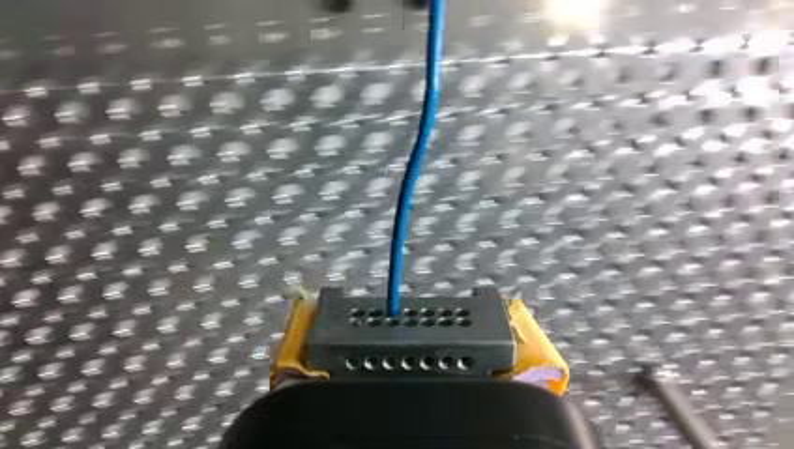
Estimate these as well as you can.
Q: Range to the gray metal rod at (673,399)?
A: approximately 28.2 centimetres
